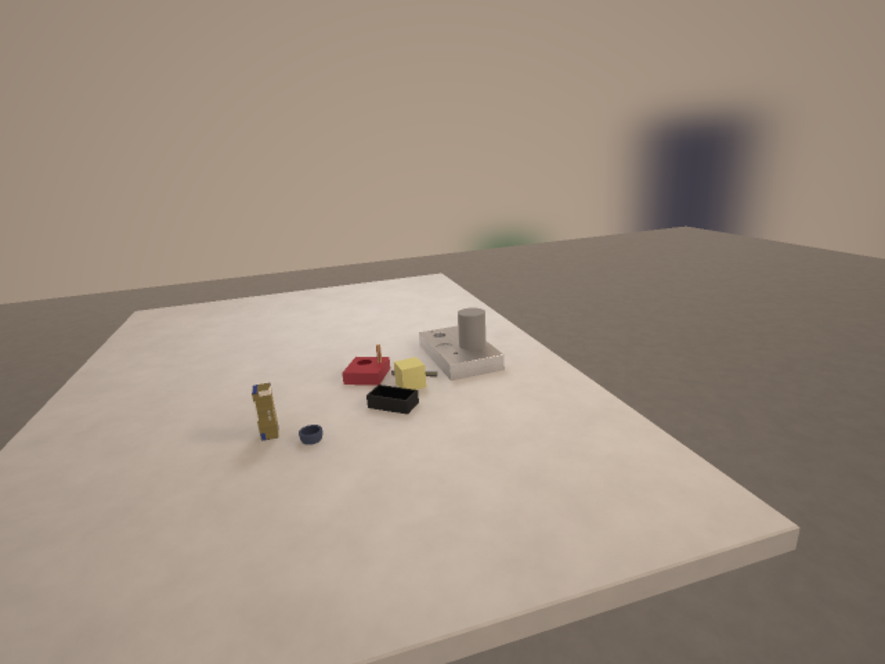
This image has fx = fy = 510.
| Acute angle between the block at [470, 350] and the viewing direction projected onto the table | 18 deg |
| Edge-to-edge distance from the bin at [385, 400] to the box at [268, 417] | 13cm |
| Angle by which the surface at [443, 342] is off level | 2 deg |
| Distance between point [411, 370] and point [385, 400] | 8cm |
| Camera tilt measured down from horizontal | 20 deg |
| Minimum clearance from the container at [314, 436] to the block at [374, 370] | 15cm |
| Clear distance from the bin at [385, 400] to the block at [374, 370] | 4cm |
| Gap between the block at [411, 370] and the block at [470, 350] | 4cm |
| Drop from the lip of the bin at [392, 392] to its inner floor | 2cm |
